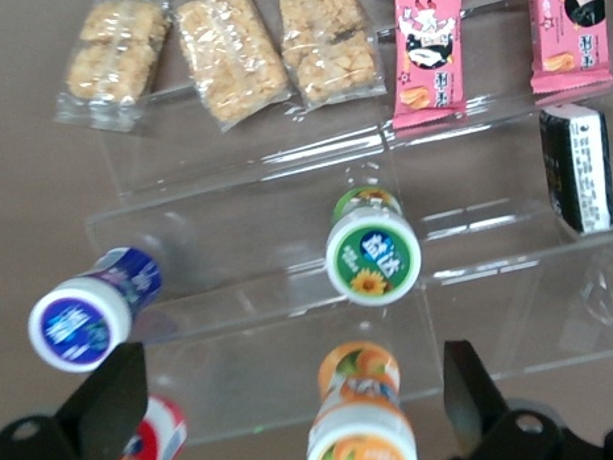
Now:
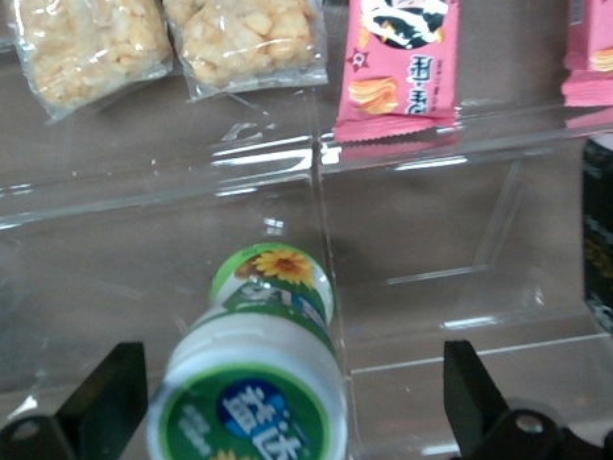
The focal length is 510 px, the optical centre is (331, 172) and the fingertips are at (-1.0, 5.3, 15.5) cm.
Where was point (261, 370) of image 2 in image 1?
[379, 226]
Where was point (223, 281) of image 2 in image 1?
[342, 206]
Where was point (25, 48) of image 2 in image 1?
[201, 89]
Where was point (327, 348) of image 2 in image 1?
[407, 222]
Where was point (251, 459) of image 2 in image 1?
[376, 272]
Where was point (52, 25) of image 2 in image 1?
[216, 75]
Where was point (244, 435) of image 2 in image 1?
[372, 260]
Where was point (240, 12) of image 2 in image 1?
[331, 56]
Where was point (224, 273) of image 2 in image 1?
[341, 204]
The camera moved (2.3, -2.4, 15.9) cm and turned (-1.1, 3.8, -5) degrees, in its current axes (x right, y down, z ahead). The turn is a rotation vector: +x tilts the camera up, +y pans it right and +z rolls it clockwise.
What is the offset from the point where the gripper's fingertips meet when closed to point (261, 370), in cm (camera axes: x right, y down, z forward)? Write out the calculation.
Match in image 1: (379, 226)
Lens distortion: small
With the camera's turn undone = (379, 226) rotated by (1.1, -3.8, 5) degrees = (341, 218)
Disparity in y = 218 − 370 = -152 px
Pixels from centre = 218 − 172 = 46 px
Depth = (focal length × move down − pixels from centre × move ahead) / disparity = (510 × (-2.4) − 46 × 15.9) / (-152) = (-1224 − 731.4) / (-152) = -1955.4 / (-152) = 12.9 cm
Right of the camera = (x − centre x) × depth / focal length = (261 − 331) × 12.9 / 510 = -1.8 cm
Down from the camera = (y − centre y) × depth / focal length = (370 − 172) × 12.9 / 510 = 5.0 cm
Offset = (right, down, depth) − fingertips = (-1.8, 5.0, 12.9) − (-1.0, 5.3, 15.5) = (-0.8, -0.3, -2.6) cm
Would closing now pinch that exact spot? maybe
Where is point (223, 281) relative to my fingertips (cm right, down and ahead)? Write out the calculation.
Match in image 1: (342, 206)
Lens distortion: small
With the camera's turn undone = (342, 206) rotated by (1.1, -3.8, 5) degrees = (306, 196)
Disparity in y = 196 − 281 = -85 px
Pixels from centre = 196 − 172 = 24 px
Depth = (focal length × move down − pixels from centre × move ahead) / disparity = (510 × (-2.4) − 24 × 15.9) / (-85) = (-1224 − 381.6) / (-85) = -1605.6 / (-85) = 18.9 cm
Right of the camera = (x − centre x) × depth / focal length = (223 − 331) × 18.9 / 510 = -4.0 cm
Down from the camera = (y − centre y) × depth / focal length = (281 − 172) × 18.9 / 510 = 4.0 cm
Offset = (right, down, depth) − fingertips = (-4.0, 4.0, 18.9) − (-1.0, 5.3, 15.5) = (-3.0, -1.3, 3.4) cm
Would closing now pinch that exact spot? no
